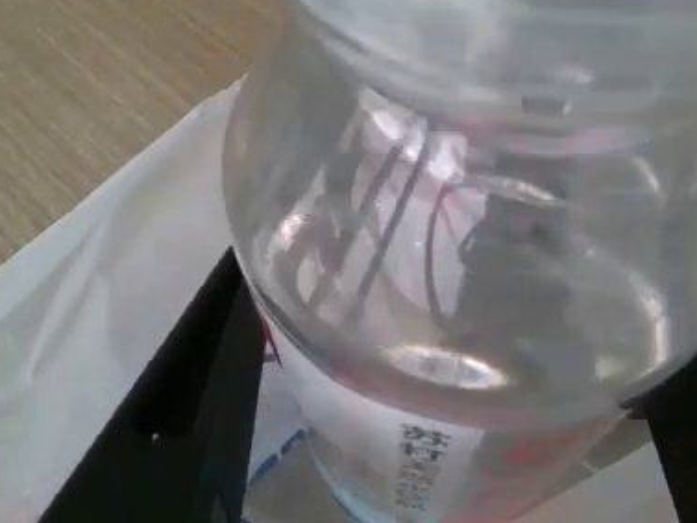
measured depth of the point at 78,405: 19.2cm
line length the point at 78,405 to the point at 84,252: 5.4cm
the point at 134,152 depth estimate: 23.1cm
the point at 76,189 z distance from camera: 22.5cm
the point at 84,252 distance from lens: 21.4cm
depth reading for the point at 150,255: 21.4cm
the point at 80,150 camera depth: 23.1cm
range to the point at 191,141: 23.3cm
